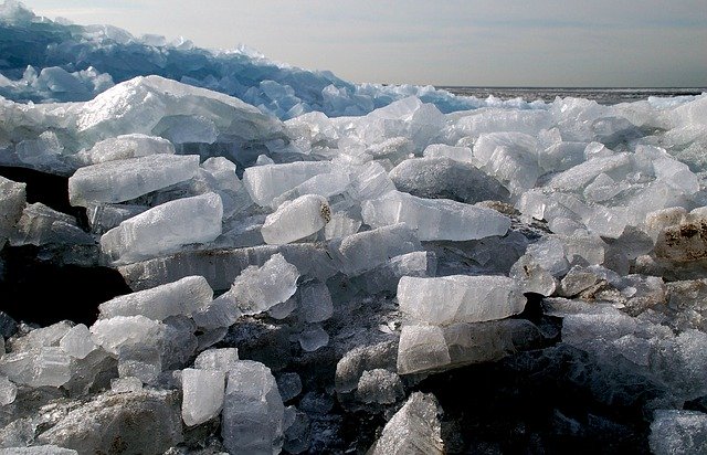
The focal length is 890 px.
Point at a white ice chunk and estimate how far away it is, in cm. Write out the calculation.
Location: (435, 217)
Opposite edges: (362, 208), (509, 226)
Size in the image = √((509 - 362)² + (226 - 208)²) = 148 px
Real size ≈ 53.8 cm
Depth = focal length × real size / size in the image = 890 × 53.8 / 148 = 323.5 cm
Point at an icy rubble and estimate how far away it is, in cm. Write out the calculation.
Location: (161, 223)
Opposite edges: (102, 249), (222, 209)
Size in the image = √((222 - 102)² + (249 - 209)²) = 126 px
Real size ≈ 44.4 cm
Depth = focal length × real size / size in the image = 890 × 44.4 / 126 = 313.6 cm
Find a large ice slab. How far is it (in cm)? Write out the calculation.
Location: (231, 265)
Opposite edges: (120, 272), (372, 245)
Size in the image = √((372 - 120)² + (272 - 245)²) = 253 px
Real size ≈ 85.2 cm
Depth = focal length × real size / size in the image = 890 × 85.2 / 253 = 299.7 cm
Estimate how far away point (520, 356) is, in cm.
255.6
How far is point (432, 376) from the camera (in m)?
2.518
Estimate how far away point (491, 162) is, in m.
4.021
